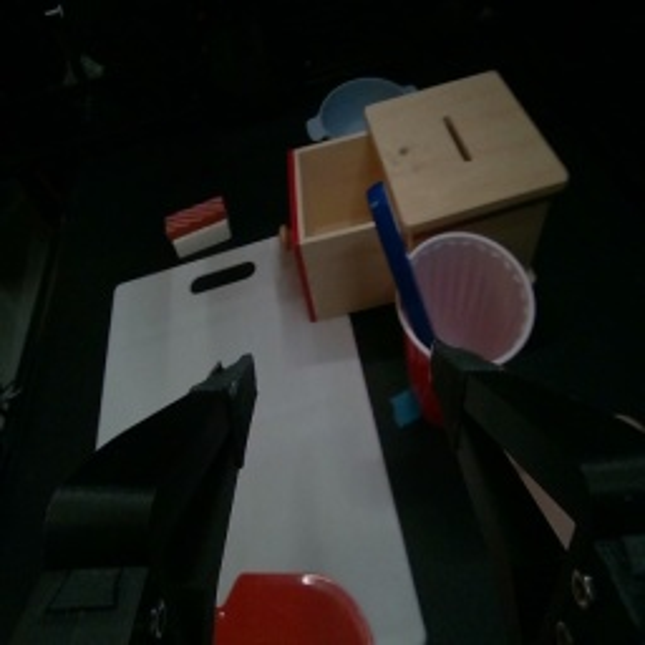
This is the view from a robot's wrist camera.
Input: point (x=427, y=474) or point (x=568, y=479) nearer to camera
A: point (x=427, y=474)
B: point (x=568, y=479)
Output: B
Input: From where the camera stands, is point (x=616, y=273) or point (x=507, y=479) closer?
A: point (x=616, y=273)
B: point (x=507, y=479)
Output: B
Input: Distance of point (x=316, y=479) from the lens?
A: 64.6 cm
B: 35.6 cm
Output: B
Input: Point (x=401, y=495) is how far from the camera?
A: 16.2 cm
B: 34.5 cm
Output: B
